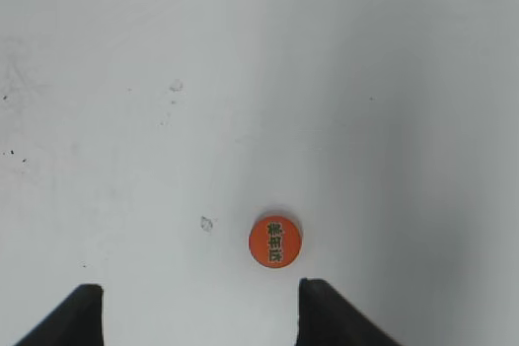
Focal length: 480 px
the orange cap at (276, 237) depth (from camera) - 25.9 centimetres
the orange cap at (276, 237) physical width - 2.8 centimetres
